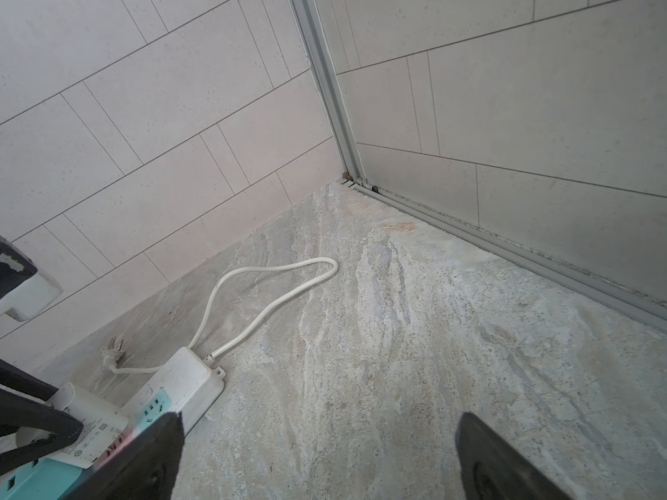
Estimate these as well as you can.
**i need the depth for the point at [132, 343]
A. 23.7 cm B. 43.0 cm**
B. 43.0 cm

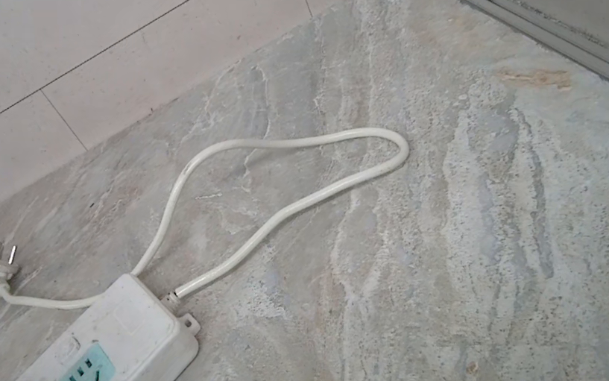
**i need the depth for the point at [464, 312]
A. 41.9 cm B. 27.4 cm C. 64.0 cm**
B. 27.4 cm

